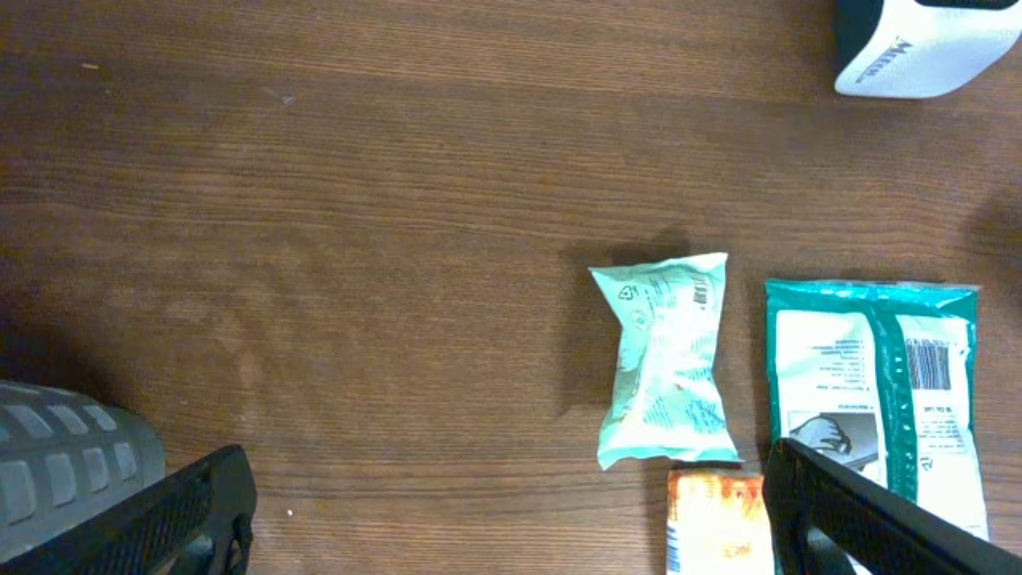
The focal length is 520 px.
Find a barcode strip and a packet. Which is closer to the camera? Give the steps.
Barcode strip: pixel (928, 352), depth: about 32.3 cm
Packet: pixel (665, 296), depth: about 29.4 cm
Comparison: 29.4 < 32.3
Answer: packet
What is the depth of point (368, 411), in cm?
31.3
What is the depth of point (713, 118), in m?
0.355
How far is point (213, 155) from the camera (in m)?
0.330
